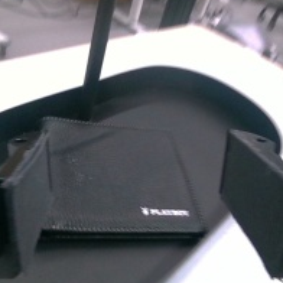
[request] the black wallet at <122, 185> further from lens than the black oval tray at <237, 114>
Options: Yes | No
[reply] No
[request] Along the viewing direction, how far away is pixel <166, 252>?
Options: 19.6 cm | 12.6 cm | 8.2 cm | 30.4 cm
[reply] 19.6 cm
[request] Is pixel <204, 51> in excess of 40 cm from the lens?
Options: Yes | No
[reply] Yes
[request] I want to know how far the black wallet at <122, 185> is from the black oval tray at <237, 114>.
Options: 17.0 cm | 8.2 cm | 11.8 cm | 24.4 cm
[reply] 17.0 cm
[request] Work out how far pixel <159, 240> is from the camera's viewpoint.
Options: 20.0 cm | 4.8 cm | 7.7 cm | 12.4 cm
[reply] 20.0 cm
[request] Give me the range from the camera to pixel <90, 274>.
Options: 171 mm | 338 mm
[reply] 171 mm
